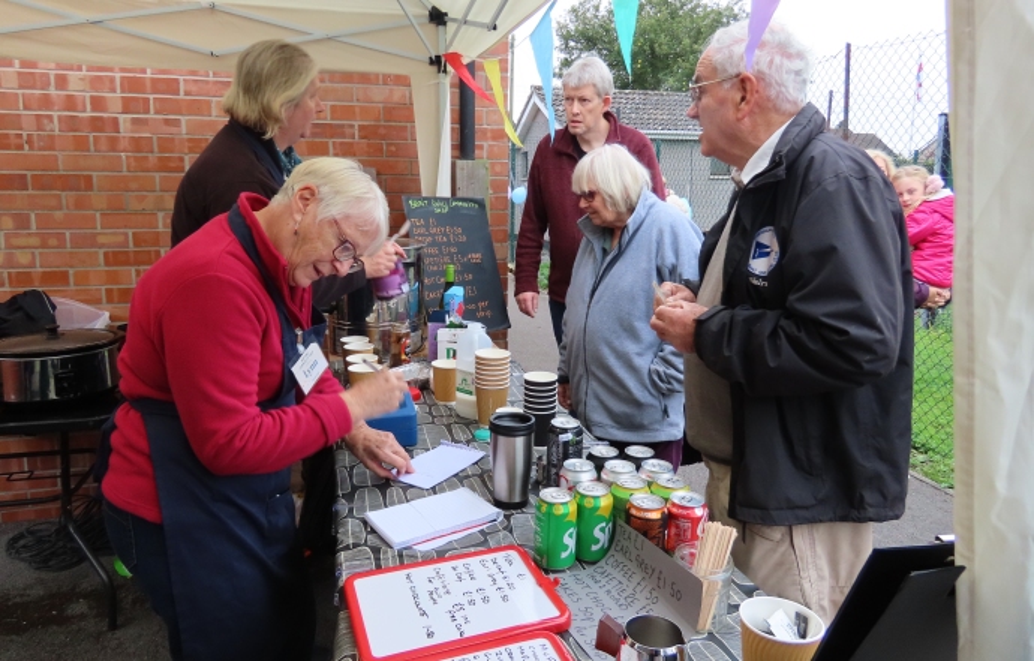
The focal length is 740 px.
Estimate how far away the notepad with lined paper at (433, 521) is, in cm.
166.3
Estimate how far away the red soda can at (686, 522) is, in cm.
132.2
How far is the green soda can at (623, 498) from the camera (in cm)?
147.4
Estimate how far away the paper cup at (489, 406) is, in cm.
234.2
